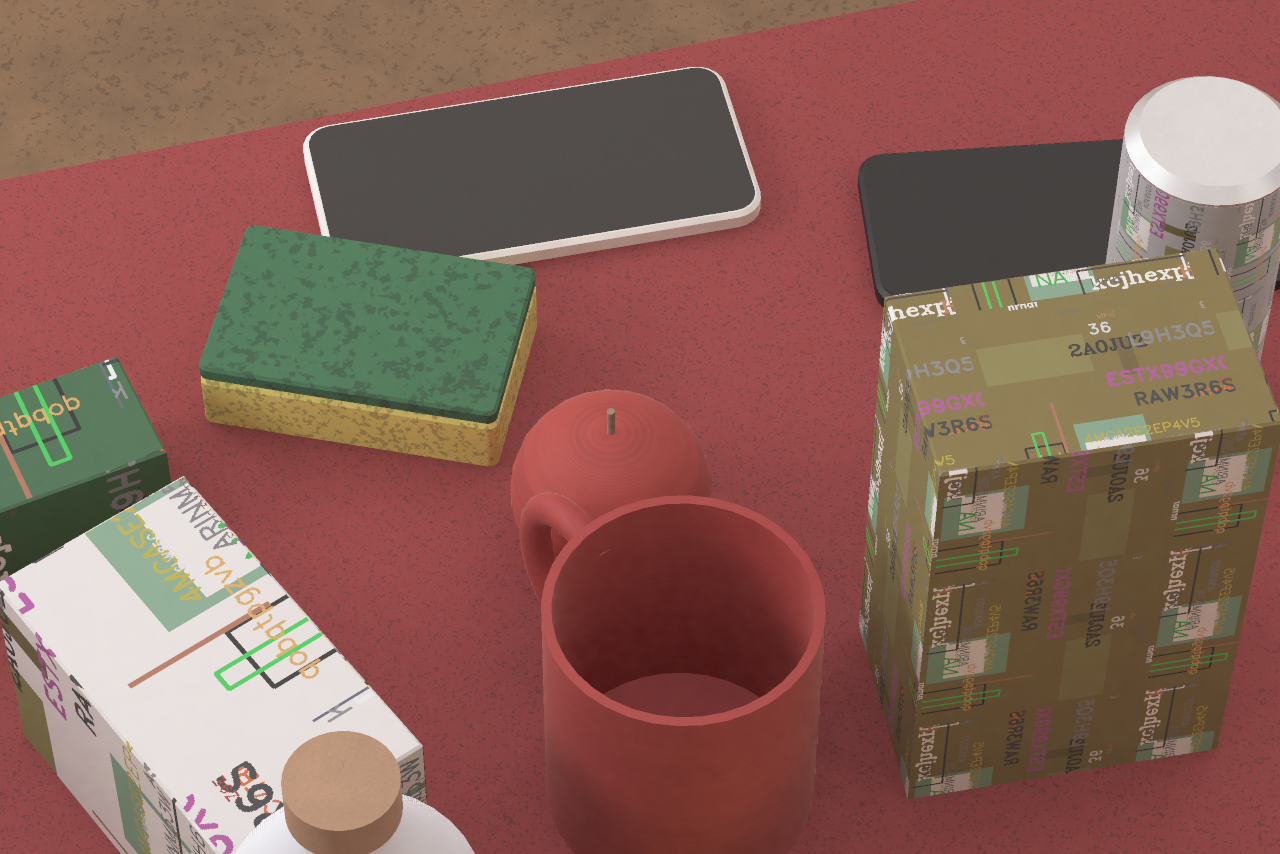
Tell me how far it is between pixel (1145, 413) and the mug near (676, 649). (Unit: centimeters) Roughly 19 cm
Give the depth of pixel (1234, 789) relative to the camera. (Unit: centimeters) Roughly 122 cm
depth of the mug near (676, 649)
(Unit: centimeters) Roughly 123 cm
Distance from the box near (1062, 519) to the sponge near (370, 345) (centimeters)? Roughly 27 cm
